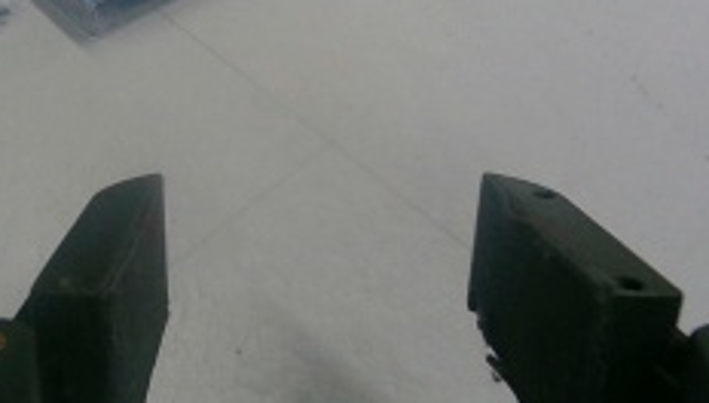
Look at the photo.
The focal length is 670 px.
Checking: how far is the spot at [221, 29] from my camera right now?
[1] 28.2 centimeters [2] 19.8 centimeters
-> 2
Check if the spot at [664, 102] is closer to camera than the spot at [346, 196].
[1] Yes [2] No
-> 2
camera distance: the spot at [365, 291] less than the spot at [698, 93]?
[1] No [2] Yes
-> 2
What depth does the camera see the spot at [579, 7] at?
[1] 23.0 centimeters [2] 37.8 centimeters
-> 1
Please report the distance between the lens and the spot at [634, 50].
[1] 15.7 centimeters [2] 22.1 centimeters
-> 2
